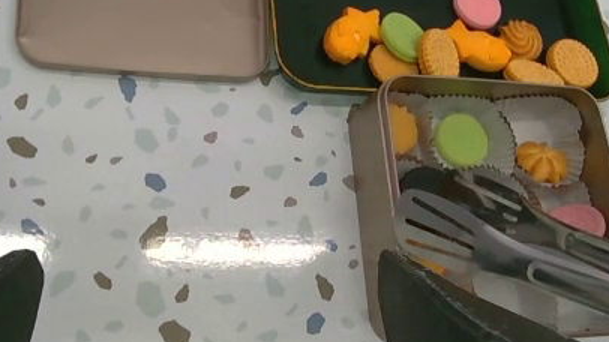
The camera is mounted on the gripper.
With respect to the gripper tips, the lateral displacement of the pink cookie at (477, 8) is 21.9 centimetres to the right.
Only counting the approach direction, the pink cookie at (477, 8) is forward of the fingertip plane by 35.7 centimetres.
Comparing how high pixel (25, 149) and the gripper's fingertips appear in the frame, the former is higher.
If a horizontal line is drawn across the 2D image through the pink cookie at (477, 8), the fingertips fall below it.
